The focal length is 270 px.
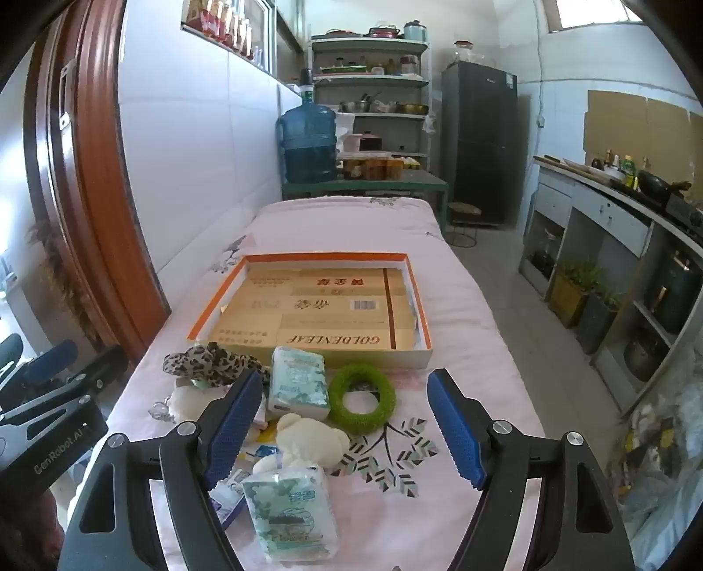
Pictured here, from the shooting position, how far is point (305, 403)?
0.717 ft

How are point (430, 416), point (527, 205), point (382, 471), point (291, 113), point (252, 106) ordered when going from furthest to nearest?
point (527, 205)
point (291, 113)
point (252, 106)
point (430, 416)
point (382, 471)

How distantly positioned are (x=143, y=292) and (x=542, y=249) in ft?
6.01

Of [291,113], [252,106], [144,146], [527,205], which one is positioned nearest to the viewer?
[144,146]

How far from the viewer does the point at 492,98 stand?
1.49 m

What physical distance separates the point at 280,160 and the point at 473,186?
1.64 m

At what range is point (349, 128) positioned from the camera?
140.8 cm

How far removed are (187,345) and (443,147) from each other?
2441mm

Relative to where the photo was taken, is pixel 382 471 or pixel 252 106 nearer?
pixel 382 471

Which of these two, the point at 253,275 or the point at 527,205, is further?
the point at 527,205

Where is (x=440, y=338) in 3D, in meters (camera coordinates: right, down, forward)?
(0.121, 0.050, 0.337)

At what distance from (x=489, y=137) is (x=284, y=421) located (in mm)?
2421

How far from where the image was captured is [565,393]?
76.5 centimetres

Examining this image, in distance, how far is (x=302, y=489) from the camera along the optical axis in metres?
0.14

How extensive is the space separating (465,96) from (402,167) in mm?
1208

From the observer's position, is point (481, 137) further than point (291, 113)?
Yes

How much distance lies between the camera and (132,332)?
12.99 inches

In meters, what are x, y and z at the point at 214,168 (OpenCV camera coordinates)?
(-0.326, -0.324, 0.551)

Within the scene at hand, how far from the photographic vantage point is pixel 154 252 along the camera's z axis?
1.204 feet

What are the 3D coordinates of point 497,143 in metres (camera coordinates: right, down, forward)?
(1.257, -1.314, 1.734)

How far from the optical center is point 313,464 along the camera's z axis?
0.18 meters

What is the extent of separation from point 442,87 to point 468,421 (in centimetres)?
264.6

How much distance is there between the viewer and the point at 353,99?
1922 mm
